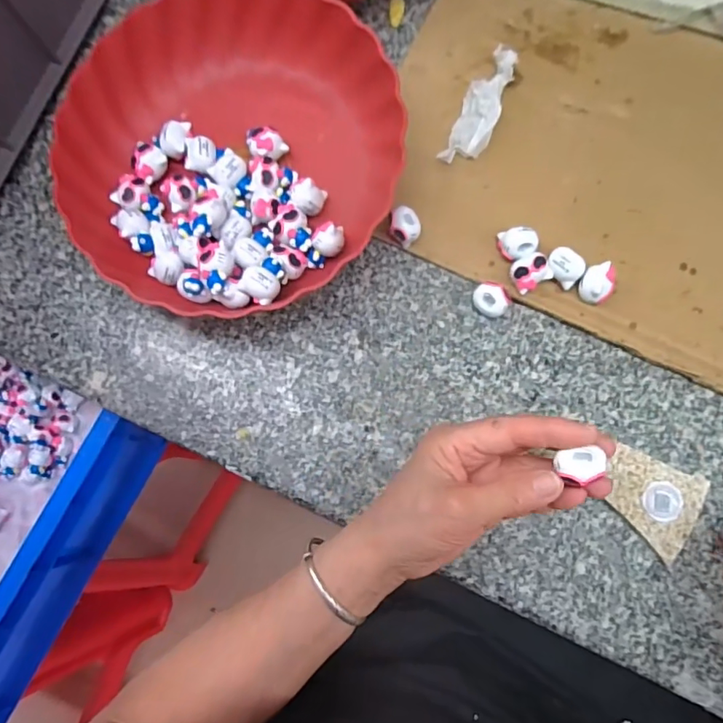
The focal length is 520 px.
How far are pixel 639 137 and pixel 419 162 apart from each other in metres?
0.166

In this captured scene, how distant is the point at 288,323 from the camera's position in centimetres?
39.5

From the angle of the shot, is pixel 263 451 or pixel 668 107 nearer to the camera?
pixel 263 451

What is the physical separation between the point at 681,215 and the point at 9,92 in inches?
20.10

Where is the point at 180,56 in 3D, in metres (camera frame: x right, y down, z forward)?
(-0.138, -0.229, 0.431)

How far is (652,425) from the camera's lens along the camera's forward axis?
0.354 metres

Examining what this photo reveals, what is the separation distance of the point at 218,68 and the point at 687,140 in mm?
364

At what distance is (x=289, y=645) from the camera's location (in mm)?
284

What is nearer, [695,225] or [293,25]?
[695,225]

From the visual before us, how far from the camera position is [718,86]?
0.410 m

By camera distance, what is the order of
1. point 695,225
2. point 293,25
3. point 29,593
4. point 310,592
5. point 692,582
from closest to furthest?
point 310,592, point 692,582, point 695,225, point 293,25, point 29,593

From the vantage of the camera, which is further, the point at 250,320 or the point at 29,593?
the point at 29,593

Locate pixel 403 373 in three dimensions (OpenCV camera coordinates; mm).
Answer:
(32, 11, 378)

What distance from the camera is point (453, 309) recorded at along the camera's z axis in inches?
15.25

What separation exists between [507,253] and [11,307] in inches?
14.88

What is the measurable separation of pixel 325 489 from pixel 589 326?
22.1 centimetres

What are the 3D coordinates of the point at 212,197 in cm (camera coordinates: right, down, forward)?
(-10.3, -11.2, 38.2)

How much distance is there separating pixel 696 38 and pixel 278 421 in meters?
0.430

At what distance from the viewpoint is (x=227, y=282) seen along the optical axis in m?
0.364

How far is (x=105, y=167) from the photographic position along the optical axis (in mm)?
417

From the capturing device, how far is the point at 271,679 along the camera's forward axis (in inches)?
11.13

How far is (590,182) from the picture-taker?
396 mm

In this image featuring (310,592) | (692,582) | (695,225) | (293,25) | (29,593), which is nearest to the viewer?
(310,592)
